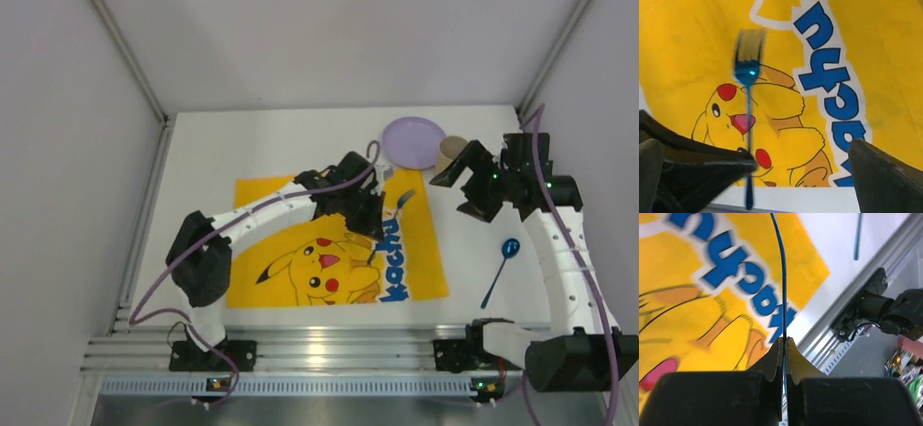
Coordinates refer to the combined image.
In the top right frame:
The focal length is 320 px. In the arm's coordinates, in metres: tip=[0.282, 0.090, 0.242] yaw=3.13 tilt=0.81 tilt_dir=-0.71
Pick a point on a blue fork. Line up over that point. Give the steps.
Blue fork: pixel (749, 78)
Spot straight below the gripper: (900, 53)
Error right in the image: about -0.081 m
Error up in the image: about -0.009 m
Image right, in the arm's axes = (cos(yaw), sin(yaw)) = (cos(3.13), sin(3.13)) = (-1.000, 0.012)
Image up, in the arm's axes = (-sin(yaw), cos(yaw)) = (-0.012, -1.000)
Move = error right * image right + error up * image up = -0.081 * (-1.000, 0.012) + (-0.009) * (-0.012, -1.000) = (0.081, 0.008) m
Goal = tip + move = (0.282, 0.090) + (0.081, 0.008) = (0.363, 0.098) m
Length of the move = sqrt(0.081^2 + 0.008^2) = 0.081 m
Lined up before the move (within 0.02 m)? 0.081 >= 0.02, so no
